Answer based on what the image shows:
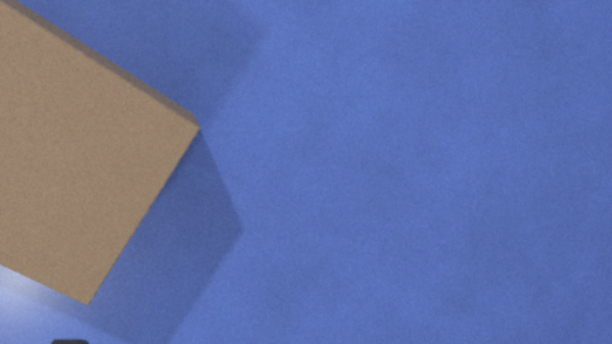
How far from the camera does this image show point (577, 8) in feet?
1.117

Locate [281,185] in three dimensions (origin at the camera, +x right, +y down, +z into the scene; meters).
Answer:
(-0.016, 0.009, 0.308)

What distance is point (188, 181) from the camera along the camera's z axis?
11.44 inches

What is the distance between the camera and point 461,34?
0.321 metres

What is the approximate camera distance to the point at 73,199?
0.639ft

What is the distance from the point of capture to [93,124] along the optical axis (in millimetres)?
191

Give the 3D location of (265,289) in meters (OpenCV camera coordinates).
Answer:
(-0.029, 0.083, 0.320)

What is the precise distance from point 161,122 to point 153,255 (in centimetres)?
12.7

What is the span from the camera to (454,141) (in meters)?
0.336

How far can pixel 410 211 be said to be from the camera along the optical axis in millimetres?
338

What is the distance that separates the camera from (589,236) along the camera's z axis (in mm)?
385

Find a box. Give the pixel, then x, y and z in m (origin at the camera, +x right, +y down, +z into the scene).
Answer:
(7, 134), at (-0.124, -0.015, 0.183)
